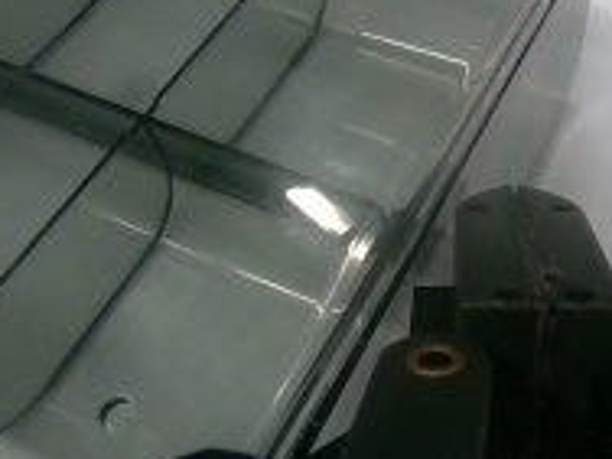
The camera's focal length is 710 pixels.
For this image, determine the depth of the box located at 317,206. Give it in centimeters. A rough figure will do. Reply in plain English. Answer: Looks like 14 centimetres.
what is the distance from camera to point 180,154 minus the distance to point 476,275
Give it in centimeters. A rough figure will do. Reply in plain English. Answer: 8 centimetres more distance.
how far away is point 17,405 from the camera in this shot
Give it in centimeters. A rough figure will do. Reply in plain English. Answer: Its depth is about 13 centimetres.
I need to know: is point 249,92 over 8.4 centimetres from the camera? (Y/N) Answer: Y.
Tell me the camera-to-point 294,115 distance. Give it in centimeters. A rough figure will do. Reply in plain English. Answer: Approximately 16 centimetres.
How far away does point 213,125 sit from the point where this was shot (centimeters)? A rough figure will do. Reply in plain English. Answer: Around 17 centimetres.
